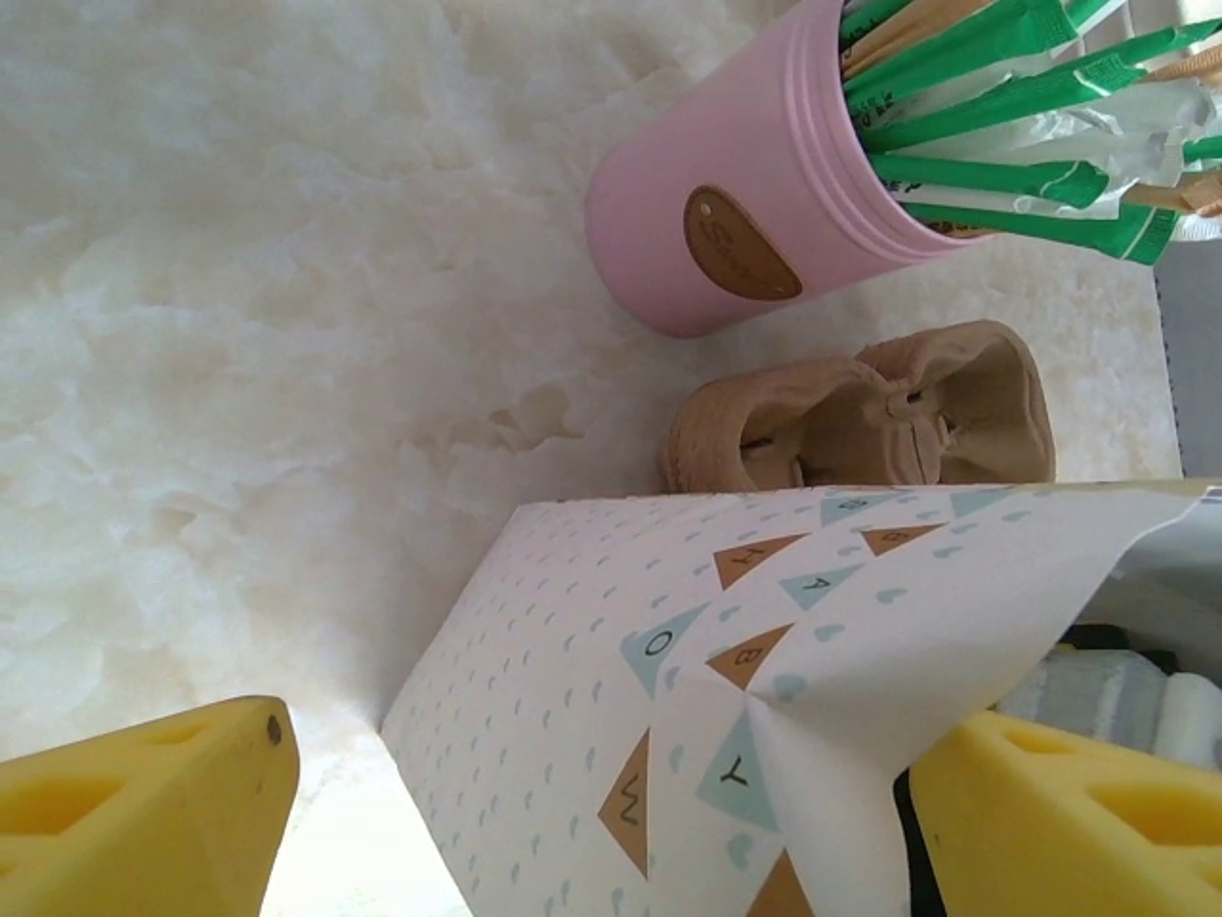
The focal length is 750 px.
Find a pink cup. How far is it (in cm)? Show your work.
Location: (745, 209)
Endpoints: (694, 88), (806, 297)
Span in the image = √((806 - 694)² + (297 - 88)²) = 237 px
Actual span ≈ 9.2 cm
Depth = focal length × actual span / span in the image = 750 × 9.2 / 237 = 29.1 cm
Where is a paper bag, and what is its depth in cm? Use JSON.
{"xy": [663, 715], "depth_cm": 11.1}
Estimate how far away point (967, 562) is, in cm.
9.1
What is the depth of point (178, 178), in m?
0.275
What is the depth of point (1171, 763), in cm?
7.3
